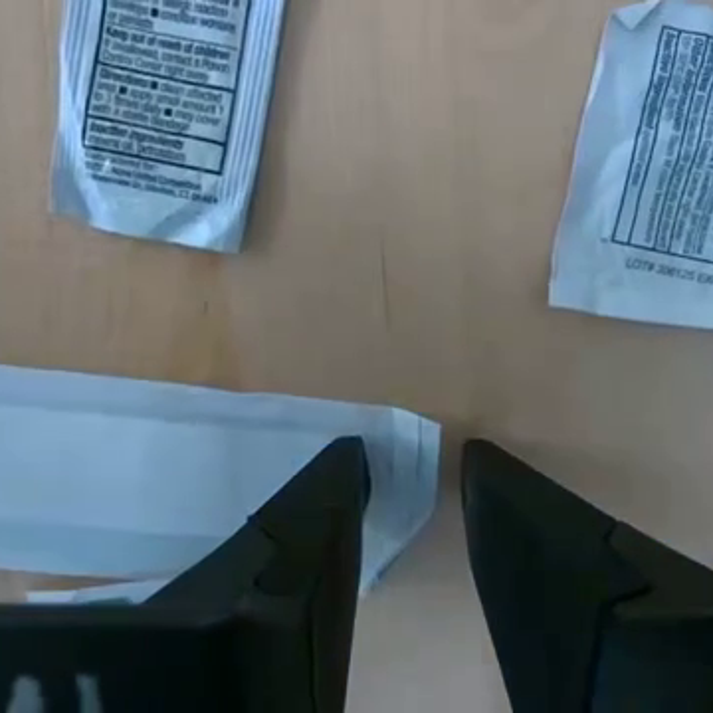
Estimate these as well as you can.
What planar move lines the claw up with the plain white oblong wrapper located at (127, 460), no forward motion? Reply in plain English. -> 45 millimetres to the left and 8 millimetres up to line up with the plain white oblong wrapper located at (127, 460).
